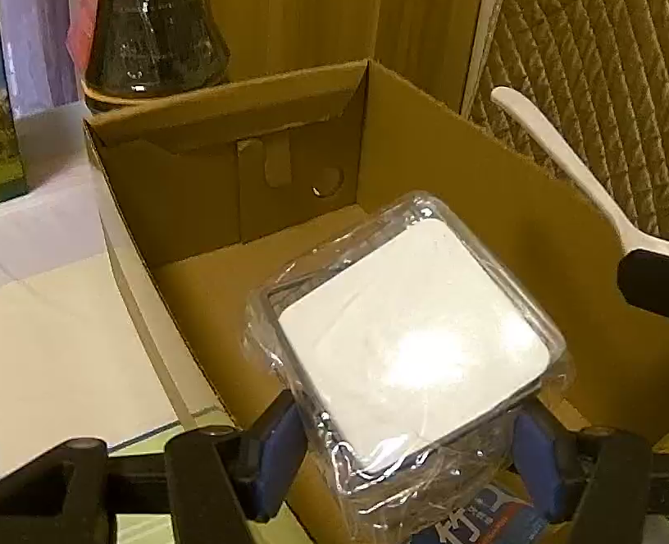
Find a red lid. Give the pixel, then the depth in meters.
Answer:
(93, 7), 0.436 meters

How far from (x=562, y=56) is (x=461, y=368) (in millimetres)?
696

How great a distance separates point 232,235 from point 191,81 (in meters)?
0.129

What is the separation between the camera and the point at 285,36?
28.89 inches

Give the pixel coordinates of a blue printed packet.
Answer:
[472, 532]

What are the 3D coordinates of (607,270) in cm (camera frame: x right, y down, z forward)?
(14.0, 0.0, 29.4)

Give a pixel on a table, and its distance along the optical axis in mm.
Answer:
[12, 323], 382 mm

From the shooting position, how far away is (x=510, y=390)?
0.435 feet

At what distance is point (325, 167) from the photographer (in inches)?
18.05

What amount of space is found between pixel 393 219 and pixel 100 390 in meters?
0.260

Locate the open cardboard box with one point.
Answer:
(422, 128)

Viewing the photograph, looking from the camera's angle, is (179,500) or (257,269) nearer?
(179,500)

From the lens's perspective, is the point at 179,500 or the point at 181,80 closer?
the point at 179,500

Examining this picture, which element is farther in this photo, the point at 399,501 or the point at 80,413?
the point at 80,413

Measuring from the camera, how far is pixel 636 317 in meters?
0.285

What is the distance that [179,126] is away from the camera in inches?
14.56

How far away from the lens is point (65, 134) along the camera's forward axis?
57.5 cm

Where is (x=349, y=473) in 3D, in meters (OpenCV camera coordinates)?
(0.003, 0.045, 0.131)

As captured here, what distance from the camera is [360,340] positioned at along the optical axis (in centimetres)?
14.5

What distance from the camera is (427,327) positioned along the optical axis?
5.66 inches

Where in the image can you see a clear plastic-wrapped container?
[411, 323]

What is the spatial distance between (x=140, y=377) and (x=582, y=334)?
0.861 ft
